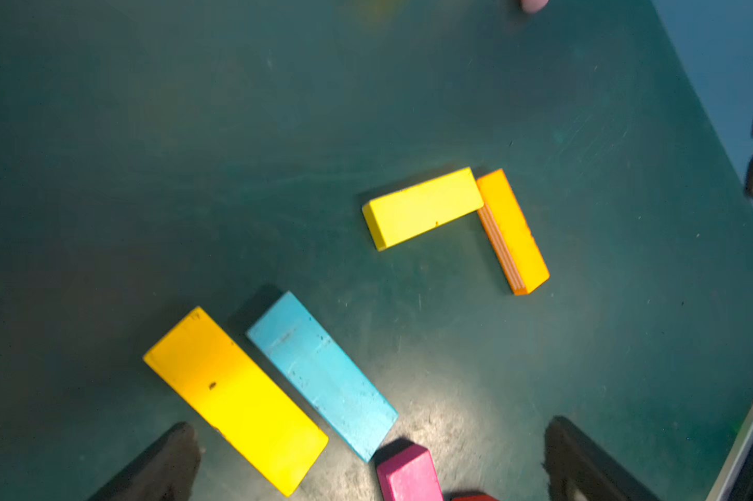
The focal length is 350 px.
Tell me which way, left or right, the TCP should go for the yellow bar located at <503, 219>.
right

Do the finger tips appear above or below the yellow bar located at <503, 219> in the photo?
In the photo, the finger tips are below the yellow bar located at <503, 219>.

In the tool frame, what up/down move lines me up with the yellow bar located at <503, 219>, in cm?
Go 2.5 cm down.

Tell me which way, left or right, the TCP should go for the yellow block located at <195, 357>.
left

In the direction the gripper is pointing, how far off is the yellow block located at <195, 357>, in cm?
5.3 cm along the approach axis.

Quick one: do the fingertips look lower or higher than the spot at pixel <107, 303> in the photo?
The fingertips are lower in the photo.

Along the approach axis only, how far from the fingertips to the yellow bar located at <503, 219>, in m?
Estimated 0.160 m.

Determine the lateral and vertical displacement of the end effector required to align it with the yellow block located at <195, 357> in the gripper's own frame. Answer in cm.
You'd move 8.0 cm left and 3.6 cm down.

